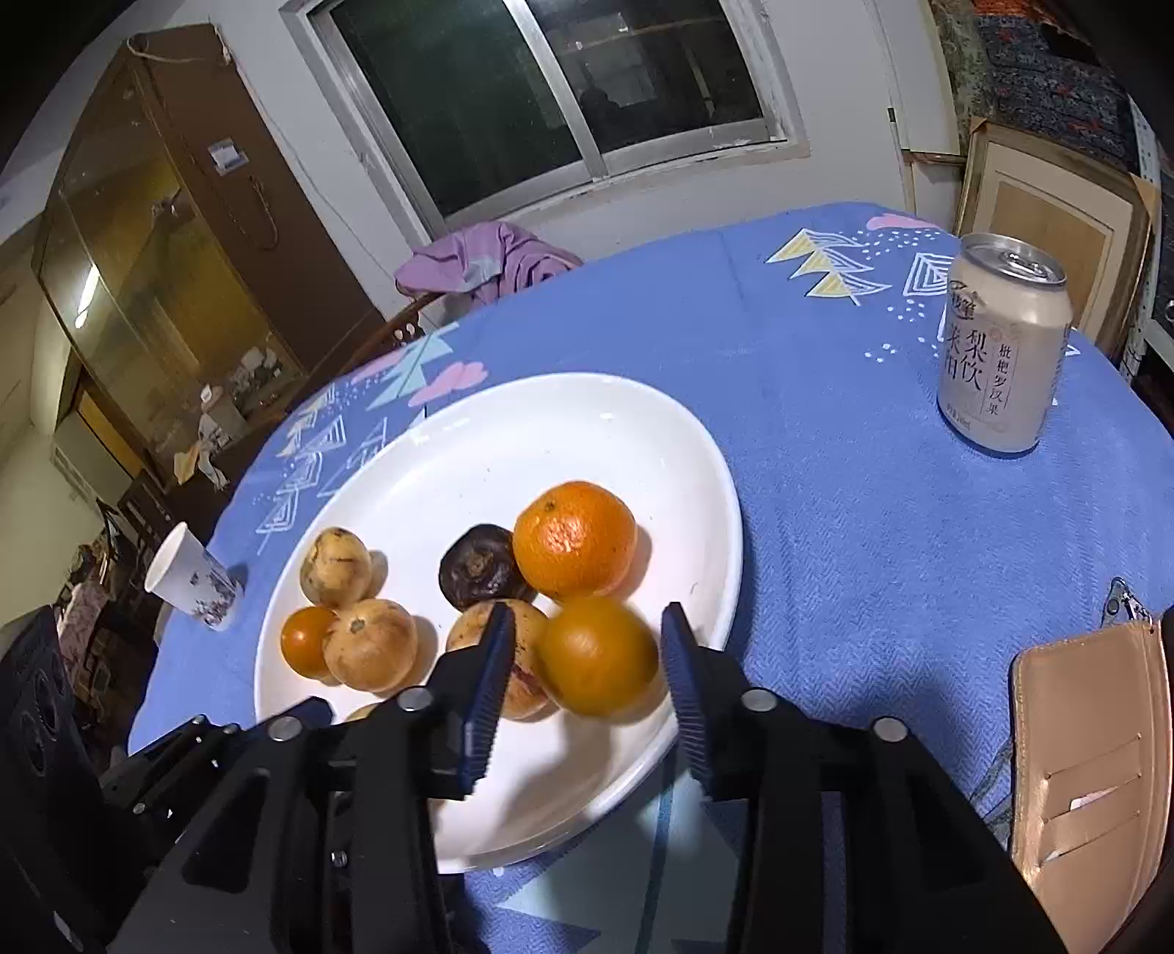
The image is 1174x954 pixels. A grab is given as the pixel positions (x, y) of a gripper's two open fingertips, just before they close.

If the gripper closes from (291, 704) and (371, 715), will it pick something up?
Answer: No

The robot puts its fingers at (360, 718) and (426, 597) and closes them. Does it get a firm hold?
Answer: Yes

